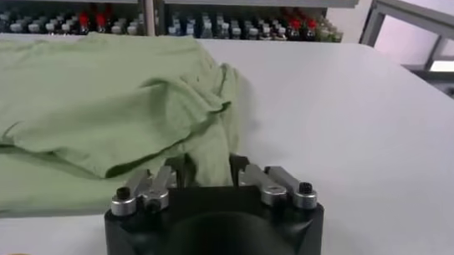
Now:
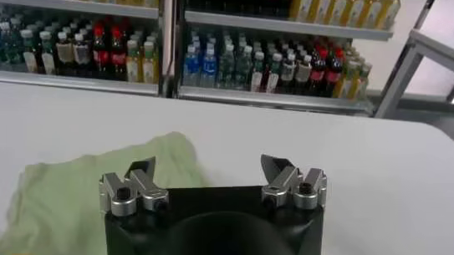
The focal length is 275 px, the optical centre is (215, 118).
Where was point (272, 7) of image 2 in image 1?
out of view
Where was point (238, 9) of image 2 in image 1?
out of view
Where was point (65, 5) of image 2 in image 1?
out of view
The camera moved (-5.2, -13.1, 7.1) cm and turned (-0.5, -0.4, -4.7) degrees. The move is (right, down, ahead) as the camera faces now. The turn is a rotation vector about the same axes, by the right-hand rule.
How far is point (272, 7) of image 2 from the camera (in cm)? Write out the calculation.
Match in image 1: out of view, so can't triangulate
Depth ≈ 111.9 cm
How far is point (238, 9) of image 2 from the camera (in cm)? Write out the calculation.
Match in image 1: out of view, so can't triangulate
Depth ≈ 111.5 cm
